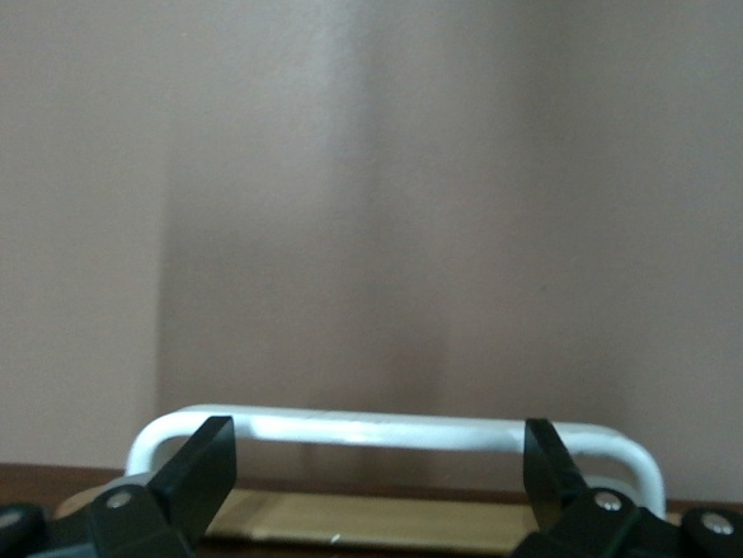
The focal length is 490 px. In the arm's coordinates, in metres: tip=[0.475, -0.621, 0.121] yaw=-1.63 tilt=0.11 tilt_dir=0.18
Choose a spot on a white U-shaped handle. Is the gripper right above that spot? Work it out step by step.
White U-shaped handle: at (255, 423)
Going straight down, the gripper lands at: (379, 444)
Offset right in the picture ≈ -0.041 m
Offset up in the picture ≈ 0.009 m
Picture right, in the arm's axes = (cos(yaw), sin(yaw)) = (cos(-1.63), sin(-1.63)) = (-0.059, -0.998)
Picture up, in the arm's axes = (-sin(yaw), cos(yaw)) = (0.998, -0.059)
Move = offset right × picture right + offset up × picture up = -0.041 × (-0.059, -0.998) + 0.009 × (0.998, -0.059) = (0.011, 0.040) m
New position = tip + move = (0.475, -0.621) + (0.011, 0.040) = (0.486, -0.581) m
Length of the move = √(0.011² + 0.040²) = 0.041 m
Lined up (within 0.02 m)? 0.041 ≥ 0.02, so no
